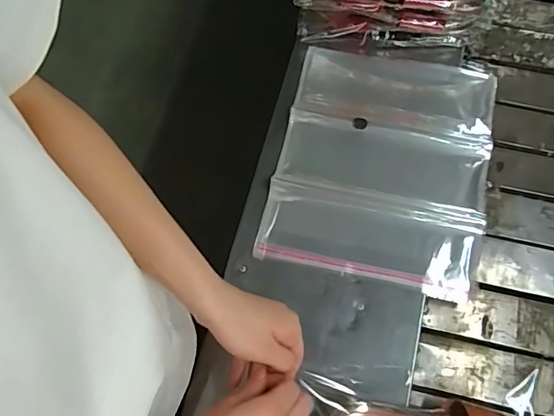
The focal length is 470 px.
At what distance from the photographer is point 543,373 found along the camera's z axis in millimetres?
527

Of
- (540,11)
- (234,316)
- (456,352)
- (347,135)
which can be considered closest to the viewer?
(234,316)

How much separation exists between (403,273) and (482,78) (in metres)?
0.29

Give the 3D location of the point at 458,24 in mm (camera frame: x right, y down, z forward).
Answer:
(242, -245, 617)

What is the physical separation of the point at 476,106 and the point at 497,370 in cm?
33.2

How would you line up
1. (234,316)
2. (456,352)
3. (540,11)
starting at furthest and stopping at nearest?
(540,11), (456,352), (234,316)

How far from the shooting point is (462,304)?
55.7cm

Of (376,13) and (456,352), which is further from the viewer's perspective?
(376,13)

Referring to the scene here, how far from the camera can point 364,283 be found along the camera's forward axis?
55.6 cm

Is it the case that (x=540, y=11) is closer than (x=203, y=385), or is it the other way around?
(x=203, y=385)

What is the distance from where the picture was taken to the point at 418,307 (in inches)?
21.09

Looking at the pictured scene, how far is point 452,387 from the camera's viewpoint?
528 millimetres

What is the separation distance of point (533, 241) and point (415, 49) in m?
0.31

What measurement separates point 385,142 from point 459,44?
192mm

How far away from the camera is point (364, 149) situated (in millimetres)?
599

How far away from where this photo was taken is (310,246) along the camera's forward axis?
1.905 feet

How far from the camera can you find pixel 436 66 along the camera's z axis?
25.26 inches

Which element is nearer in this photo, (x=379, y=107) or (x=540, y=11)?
(x=379, y=107)

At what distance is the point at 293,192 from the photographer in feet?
1.92

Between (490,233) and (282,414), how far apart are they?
35.6 cm

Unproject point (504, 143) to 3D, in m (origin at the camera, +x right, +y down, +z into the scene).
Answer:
(0.311, -0.088, 0.626)

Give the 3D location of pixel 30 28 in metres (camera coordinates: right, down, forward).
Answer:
(-0.144, -0.105, 0.289)

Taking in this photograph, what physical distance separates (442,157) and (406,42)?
0.603 ft
